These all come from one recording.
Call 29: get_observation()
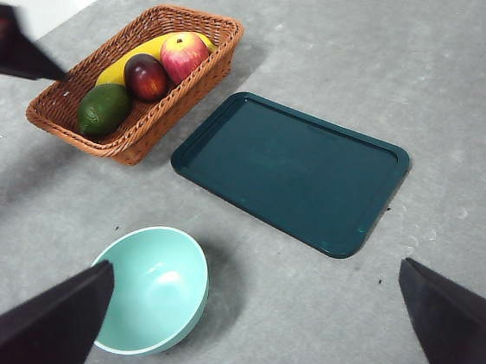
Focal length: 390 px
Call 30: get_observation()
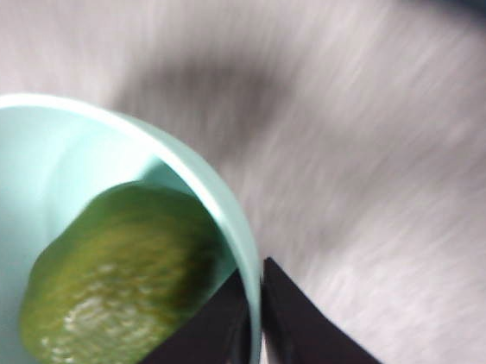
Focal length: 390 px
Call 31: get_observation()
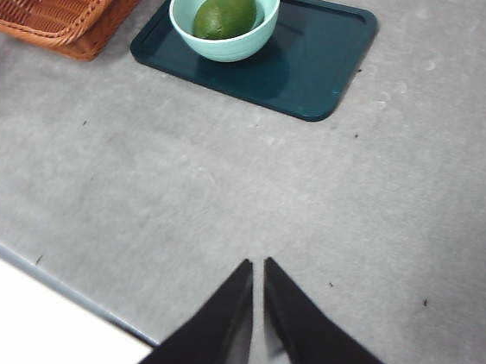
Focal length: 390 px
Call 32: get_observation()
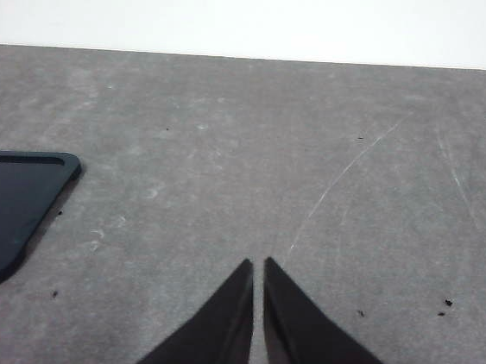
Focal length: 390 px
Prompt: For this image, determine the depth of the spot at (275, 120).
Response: roughly 48.9 centimeters

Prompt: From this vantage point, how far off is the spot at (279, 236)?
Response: roughly 31.0 centimeters

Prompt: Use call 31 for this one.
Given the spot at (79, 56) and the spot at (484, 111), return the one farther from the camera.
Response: the spot at (79, 56)

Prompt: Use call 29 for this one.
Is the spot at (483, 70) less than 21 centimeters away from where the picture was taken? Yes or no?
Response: no

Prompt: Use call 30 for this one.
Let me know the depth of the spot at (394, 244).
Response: roughly 16.1 centimeters

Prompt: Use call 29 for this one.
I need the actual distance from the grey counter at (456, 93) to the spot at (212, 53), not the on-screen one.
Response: roughly 33.5 centimeters

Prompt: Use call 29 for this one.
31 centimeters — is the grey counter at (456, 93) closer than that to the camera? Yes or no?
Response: no

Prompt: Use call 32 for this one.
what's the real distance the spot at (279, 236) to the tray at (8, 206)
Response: roughly 21.7 centimeters

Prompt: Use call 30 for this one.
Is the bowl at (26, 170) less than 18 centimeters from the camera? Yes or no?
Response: yes

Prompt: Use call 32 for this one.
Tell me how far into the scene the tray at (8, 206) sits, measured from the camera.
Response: roughly 31.9 centimeters

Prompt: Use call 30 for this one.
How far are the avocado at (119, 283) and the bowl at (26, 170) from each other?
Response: roughly 5.8 centimeters

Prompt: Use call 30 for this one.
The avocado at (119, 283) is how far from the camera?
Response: roughly 11.3 centimeters

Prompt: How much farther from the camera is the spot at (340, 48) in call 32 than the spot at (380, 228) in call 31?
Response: 32.9 centimeters

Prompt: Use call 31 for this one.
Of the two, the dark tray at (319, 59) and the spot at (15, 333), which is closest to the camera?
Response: the spot at (15, 333)

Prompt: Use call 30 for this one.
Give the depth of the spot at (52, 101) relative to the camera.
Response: roughly 11.2 centimeters

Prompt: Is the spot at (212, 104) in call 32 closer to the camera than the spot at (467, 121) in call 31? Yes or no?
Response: no

